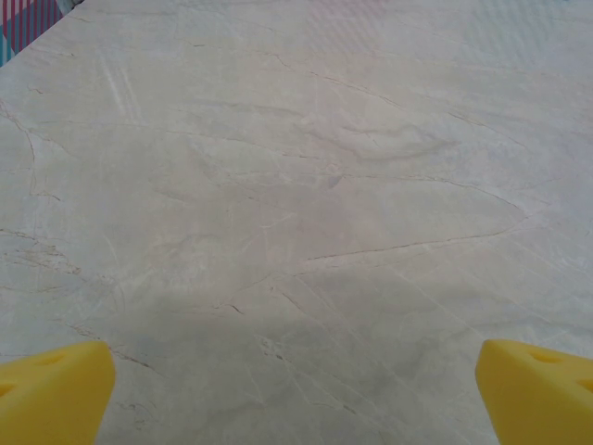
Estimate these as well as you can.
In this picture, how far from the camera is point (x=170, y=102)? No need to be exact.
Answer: It's roughly 24 cm from the lens.
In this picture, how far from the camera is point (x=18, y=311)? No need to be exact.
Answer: It's roughly 15 cm from the lens.
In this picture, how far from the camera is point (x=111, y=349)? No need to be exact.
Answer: It's roughly 14 cm from the lens.
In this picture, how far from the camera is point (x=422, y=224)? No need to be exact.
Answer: It's roughly 18 cm from the lens.
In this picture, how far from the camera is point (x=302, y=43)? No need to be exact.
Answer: It's roughly 29 cm from the lens.
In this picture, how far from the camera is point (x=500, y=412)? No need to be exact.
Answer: It's roughly 8 cm from the lens.
